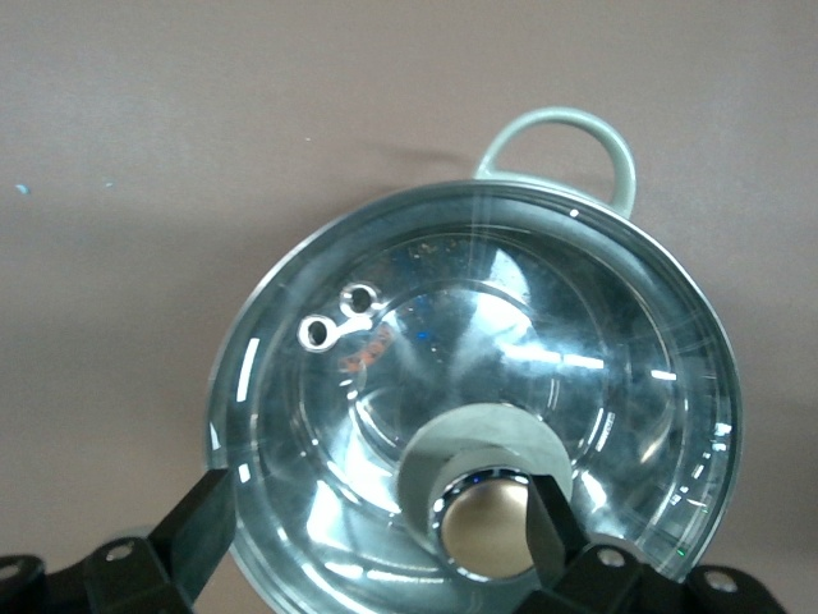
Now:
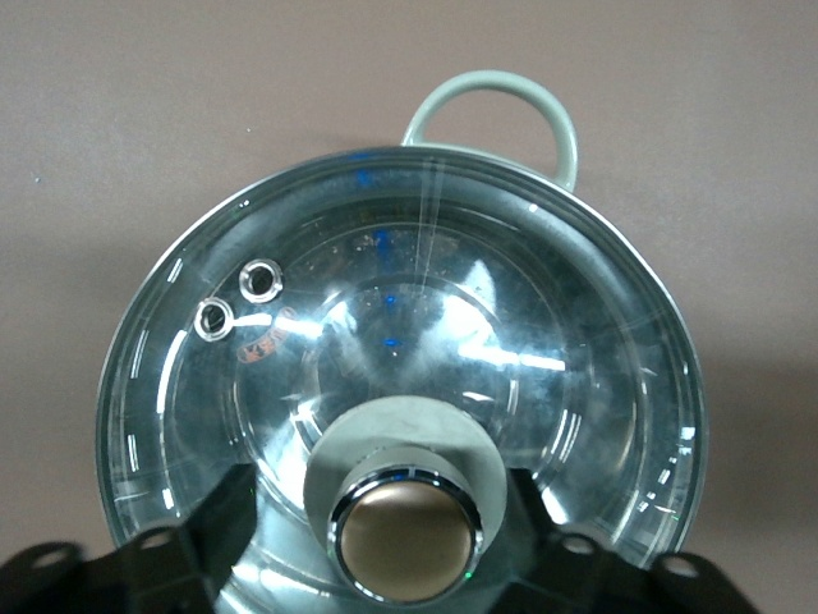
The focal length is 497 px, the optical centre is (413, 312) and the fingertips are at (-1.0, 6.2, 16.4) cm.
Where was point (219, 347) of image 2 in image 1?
[317, 355]
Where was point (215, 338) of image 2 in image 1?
[321, 350]
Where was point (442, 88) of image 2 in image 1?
[519, 124]
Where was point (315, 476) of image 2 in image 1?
[409, 473]
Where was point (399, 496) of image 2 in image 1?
[494, 490]
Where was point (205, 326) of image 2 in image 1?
[311, 340]
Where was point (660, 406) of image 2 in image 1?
[701, 407]
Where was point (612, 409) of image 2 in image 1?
[648, 406]
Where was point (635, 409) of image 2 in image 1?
[671, 407]
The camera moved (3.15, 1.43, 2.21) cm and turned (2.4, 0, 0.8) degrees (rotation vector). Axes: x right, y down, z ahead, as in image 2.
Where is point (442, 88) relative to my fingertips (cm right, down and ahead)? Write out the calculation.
In image 1: (519, 124)
Lens distortion: small
Corrected for the turn = (519, 124) rotated by (-2.4, 0, -0.8) degrees = (515, 146)
Disparity in x = 515 - 442 = 73 px
Pixels from centre = 515 - 413 = 102 px
Depth = (focal length * move right - pixels from centre * move ahead) / disparity = (497 * 3.15 - 102 * 2.21) / 73 = (1565.55 - 225.42) / 73 = 1340.13 / 73 = 18.4 cm
Right of the camera = (x - centre x) * depth / focal length = (442 - 413) * 18.4 / 497 = 1.1 cm
Down from the camera = (y - centre y) * depth / focal length = (88 - 312) * 18.4 / 497 = -8.3 cm
Offset = (right, down, depth) - fingertips = (1.1, -8.3, 18.4) - (-1.0, 6.2, 16.4) = (2.1, -14.5, 2.0) cm
Would closing now pinch that exact spot? no
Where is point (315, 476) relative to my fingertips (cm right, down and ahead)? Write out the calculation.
In image 1: (409, 473)
Lens distortion: small
Corrected for the turn = (409, 473) rotated by (-2.4, 0, -0.8) degrees = (411, 496)
Disparity in x = 411 - 315 = 96 px
Pixels from centre = 411 - 413 = -2 px
Depth = (focal length * move right - pixels from centre * move ahead) / disparity = (497 * 3.15 - (-2) * 2.21) / 96 = (1565.55 - (-4.42)) / 96 = 1569.97 / 96 = 16.4 cm
Right of the camera = (x - centre x) * depth / focal length = (315 - 413) * 16.4 / 497 = -3.2 cm
Down from the camera = (y - centre y) * depth / focal length = (476 - 312) * 16.4 / 497 = 5.4 cm
Offset = (right, down, depth) - fingertips = (-3.2, 5.4, 16.4) - (-1.0, 6.2, 16.4) = (-2.2, -0.8, 0.0) cm
Would closing now pinch that exact spot? maybe
